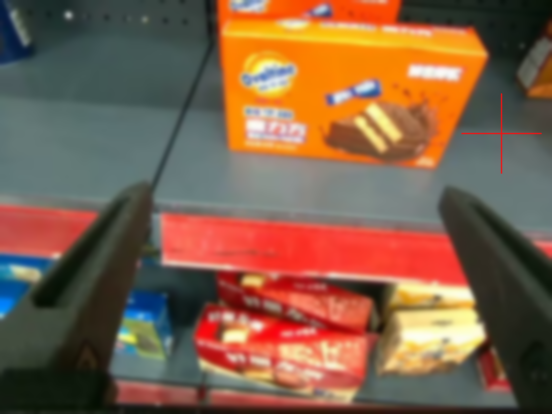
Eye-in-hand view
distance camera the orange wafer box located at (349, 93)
26.3 centimeters

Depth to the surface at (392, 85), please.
25.5 centimeters

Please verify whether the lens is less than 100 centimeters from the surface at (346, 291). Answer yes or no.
yes

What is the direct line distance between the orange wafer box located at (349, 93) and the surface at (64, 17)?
38.5 centimeters

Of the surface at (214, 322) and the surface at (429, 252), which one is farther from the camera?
the surface at (214, 322)

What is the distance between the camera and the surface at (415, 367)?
56.9 centimeters

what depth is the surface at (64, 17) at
44.6 centimeters

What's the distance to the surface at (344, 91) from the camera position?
26.2 centimeters

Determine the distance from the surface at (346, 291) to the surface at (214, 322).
17.4 centimeters

